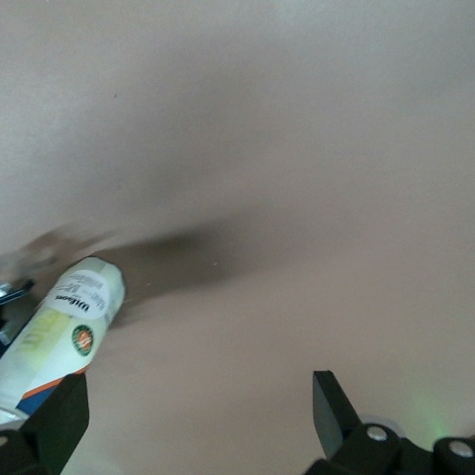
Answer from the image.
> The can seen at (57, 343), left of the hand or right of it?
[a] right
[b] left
[b]
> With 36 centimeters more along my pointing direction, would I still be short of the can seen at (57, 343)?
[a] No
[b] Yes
[a]
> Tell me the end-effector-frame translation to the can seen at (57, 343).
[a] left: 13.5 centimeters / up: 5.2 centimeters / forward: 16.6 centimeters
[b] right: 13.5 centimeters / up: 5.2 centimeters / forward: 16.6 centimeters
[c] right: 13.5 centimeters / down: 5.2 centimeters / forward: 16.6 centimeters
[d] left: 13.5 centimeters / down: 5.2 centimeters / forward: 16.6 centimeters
[d]
